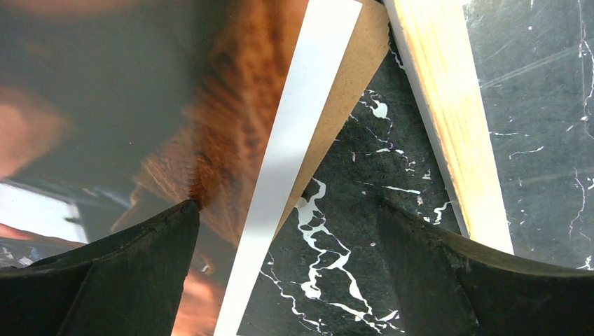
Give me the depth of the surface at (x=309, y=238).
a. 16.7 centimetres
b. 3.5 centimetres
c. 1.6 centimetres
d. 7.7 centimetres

a. 16.7 centimetres

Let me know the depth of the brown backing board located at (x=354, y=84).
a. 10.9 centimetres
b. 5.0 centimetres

a. 10.9 centimetres

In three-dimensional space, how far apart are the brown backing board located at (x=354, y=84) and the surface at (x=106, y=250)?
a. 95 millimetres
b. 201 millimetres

a. 95 millimetres

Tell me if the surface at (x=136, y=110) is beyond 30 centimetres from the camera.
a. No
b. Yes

a. No

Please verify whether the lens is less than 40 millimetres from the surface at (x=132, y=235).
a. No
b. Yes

a. No

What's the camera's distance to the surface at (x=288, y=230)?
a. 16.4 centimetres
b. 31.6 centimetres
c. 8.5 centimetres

a. 16.4 centimetres

